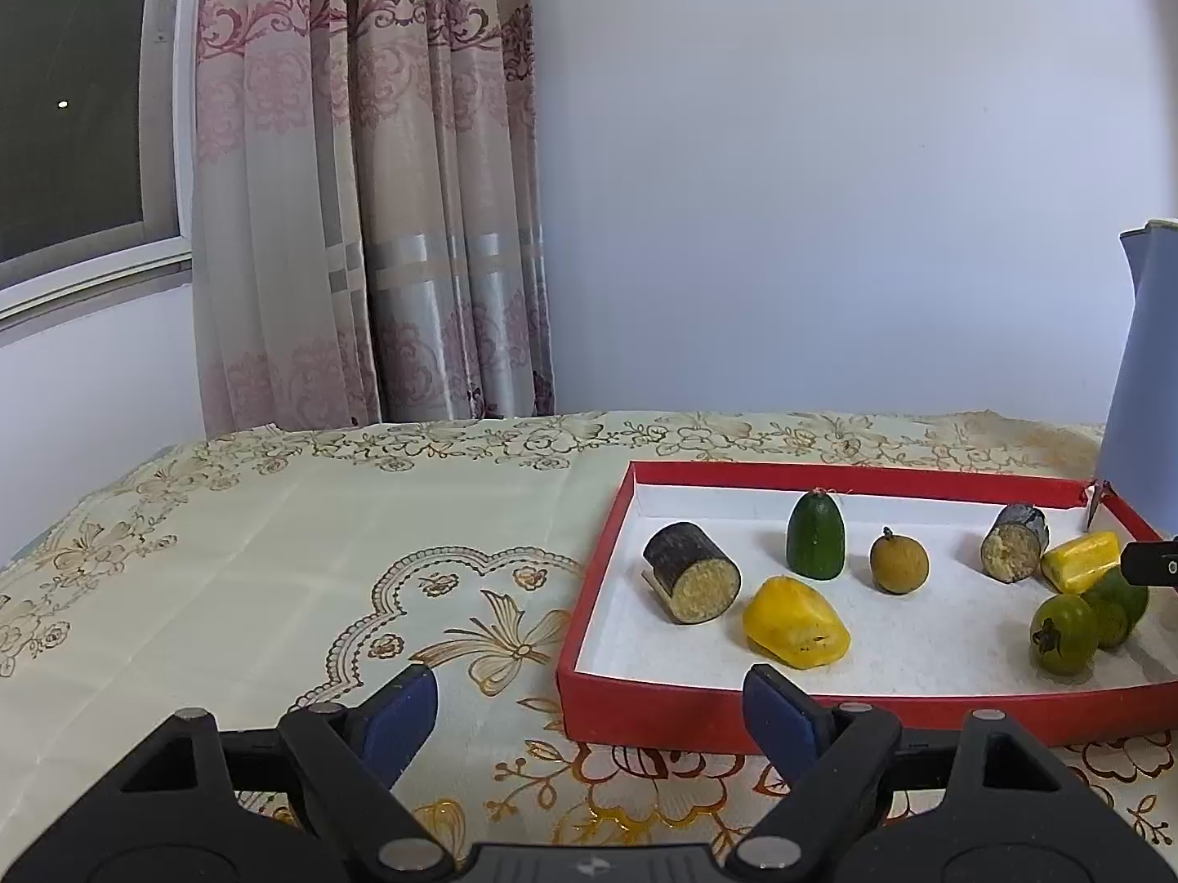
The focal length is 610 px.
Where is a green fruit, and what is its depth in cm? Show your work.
Pixel: (816, 532)
Endpoints: (815, 490), (815, 578)
Apparent size = 578 - 490 = 88 px
True size ≈ 4.3 cm
Distance from the camera = focal length · true size / apparent size = 610 · 4.3 / 88 = 29.8 cm
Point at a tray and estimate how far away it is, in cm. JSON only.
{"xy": [934, 653], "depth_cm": 23.3}
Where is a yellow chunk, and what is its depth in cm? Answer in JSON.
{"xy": [789, 617], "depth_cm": 22.7}
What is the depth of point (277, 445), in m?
0.530
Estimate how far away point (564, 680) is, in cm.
19.6
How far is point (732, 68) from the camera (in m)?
0.829
